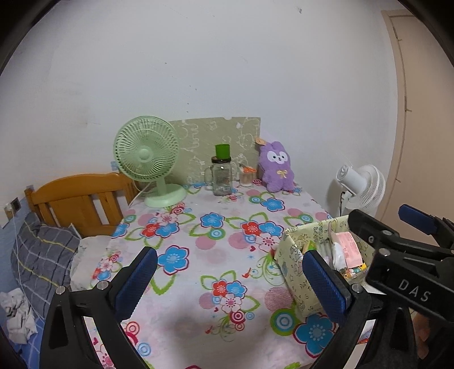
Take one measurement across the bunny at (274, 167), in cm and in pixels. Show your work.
True size ≈ 11.6 cm
Edges: (262, 170), (290, 164)
Size in pixels = √((290 − 262)² + (170 − 164)²) = 29 px
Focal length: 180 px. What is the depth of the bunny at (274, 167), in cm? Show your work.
Depth = focal length × true size / size in pixels = 180 × 11.6 / 29 = 72.0 cm
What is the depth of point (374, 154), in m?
0.832
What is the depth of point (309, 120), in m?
0.700
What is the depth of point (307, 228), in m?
0.323
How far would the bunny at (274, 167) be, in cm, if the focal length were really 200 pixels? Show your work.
Depth = focal length × true size / size in pixels = 200 × 11.6 / 29 = 80.0 cm
